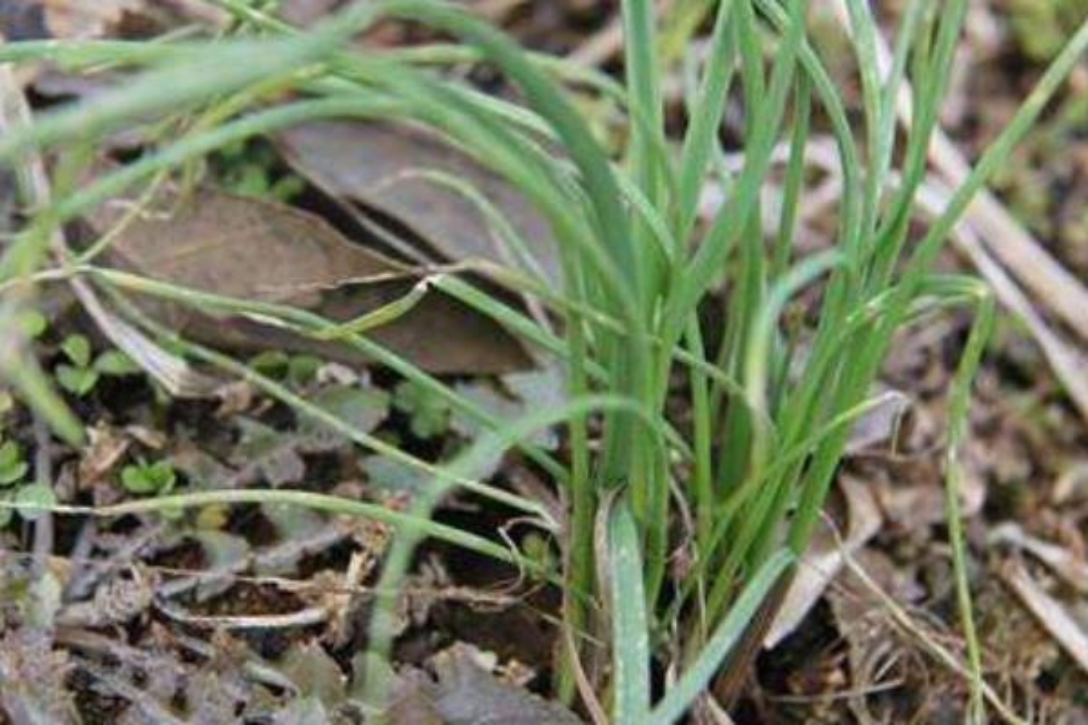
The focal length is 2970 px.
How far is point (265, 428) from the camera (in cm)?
48.3
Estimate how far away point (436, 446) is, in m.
0.495
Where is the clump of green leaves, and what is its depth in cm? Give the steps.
Location: (252, 171)
Endpoints: (213, 154), (301, 189)
Apparent span = √((301 − 213)² + (189 − 154)²) = 95 px
True span ≈ 1.7 cm
Distance = focal length × true span ÷ apparent span = 2970 × 1.7 ÷ 95 = 53.1 cm
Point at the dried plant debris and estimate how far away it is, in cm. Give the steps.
Location: (294, 280)
Endpoints: (91, 218), (526, 356)
Apparent span = √((526 − 91)² + (356 − 218)²) = 456 px
True span ≈ 7.8 cm
Distance = focal length × true span ÷ apparent span = 2970 × 7.8 ÷ 456 = 50.8 cm
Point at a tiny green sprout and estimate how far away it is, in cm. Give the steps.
Location: (89, 365)
Endpoints: (57, 367), (135, 365)
Apparent span = √((135 − 57)² + (367 − 365)²) = 78 px
True span ≈ 1.3 cm
Distance = focal length × true span ÷ apparent span = 2970 × 1.3 ÷ 78 = 49.5 cm
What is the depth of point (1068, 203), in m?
0.597
